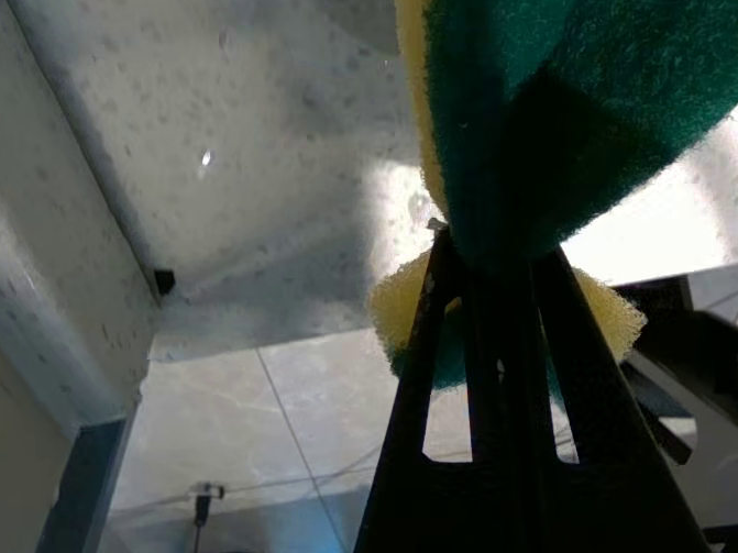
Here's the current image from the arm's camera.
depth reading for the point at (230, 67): 172 mm.
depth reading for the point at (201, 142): 183 mm.
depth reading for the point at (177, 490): 1496 mm.
